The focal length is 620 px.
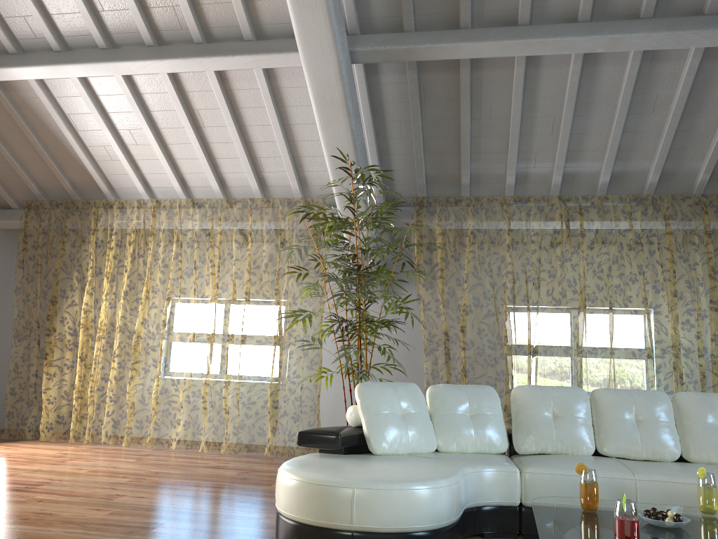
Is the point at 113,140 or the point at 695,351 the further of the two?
the point at 695,351

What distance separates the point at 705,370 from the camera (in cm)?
1003

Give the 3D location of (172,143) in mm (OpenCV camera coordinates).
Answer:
(-1835, -1240, 6128)

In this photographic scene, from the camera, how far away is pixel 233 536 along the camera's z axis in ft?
10.2

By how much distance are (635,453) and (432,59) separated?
3064 millimetres

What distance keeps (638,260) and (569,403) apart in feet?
25.5

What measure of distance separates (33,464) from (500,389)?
826cm

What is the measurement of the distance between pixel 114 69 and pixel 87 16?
0.43 meters

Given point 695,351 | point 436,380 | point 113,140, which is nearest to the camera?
point 113,140

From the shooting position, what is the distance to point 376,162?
5.93 meters

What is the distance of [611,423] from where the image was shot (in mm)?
3722

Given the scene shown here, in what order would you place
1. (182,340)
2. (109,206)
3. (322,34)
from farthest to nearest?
(109,206)
(182,340)
(322,34)

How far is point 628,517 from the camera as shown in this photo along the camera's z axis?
1902 millimetres

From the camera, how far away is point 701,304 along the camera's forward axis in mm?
9965

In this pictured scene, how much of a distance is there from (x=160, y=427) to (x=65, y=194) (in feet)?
28.7

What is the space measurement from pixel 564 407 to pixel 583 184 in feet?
9.38

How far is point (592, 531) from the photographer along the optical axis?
2220 millimetres

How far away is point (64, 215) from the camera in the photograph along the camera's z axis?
15.6 meters

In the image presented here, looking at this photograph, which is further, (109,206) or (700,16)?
(109,206)

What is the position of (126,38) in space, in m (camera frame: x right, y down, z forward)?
(-1.94, -1.93, 5.19)

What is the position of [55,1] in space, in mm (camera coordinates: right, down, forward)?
(-2435, -2143, 4982)

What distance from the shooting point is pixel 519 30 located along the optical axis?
457 cm
